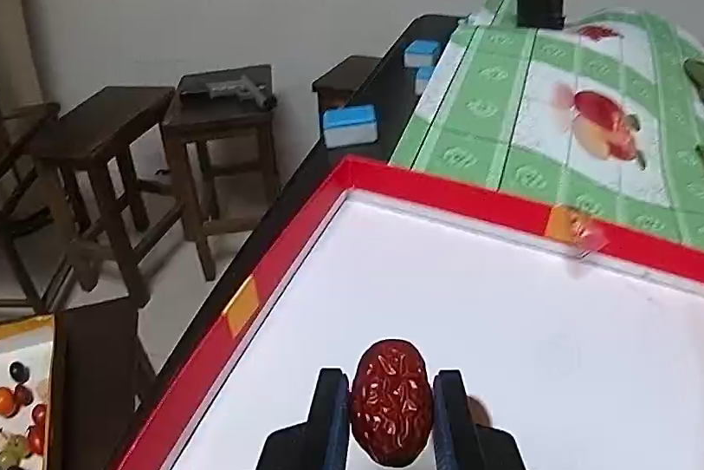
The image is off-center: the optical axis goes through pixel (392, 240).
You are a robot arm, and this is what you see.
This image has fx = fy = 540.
Find the wrinkled red date in the camera frame (x right, y forward, z up) and report its coordinates in inches. -> (0.0, 4.2, -1.2)
